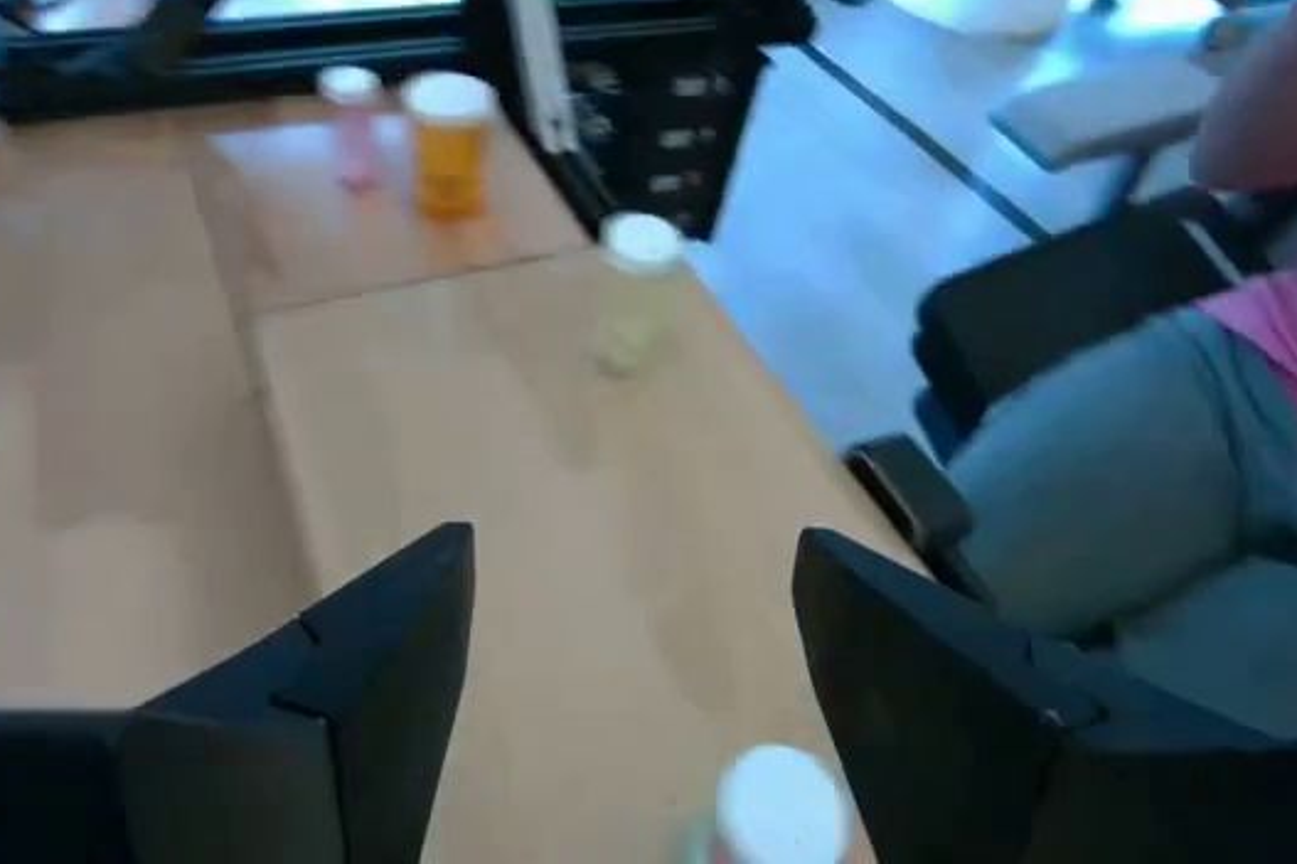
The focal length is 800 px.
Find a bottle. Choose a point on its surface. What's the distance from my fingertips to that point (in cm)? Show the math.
Where the fingertips would meet: at (639, 568), depth ≈ 11.0 cm
Bottle: at (348, 84), depth ≈ 43.3 cm
Ahead = object depth - fingertip depth = 43.3 - 11.0 = 32.3 cm
Right of the fingertips ≈ -12.9 cm
Down from the fingertips ≈ -20.7 cm
Distance = sqrt(ahead^2 + right^2 + down^2) = sqrt(32.3^2 + (-12.9)^2 + (-20.7)^2) = 40.5 cm
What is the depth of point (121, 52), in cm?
50.0
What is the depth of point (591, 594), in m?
0.263
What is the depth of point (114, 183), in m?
0.450
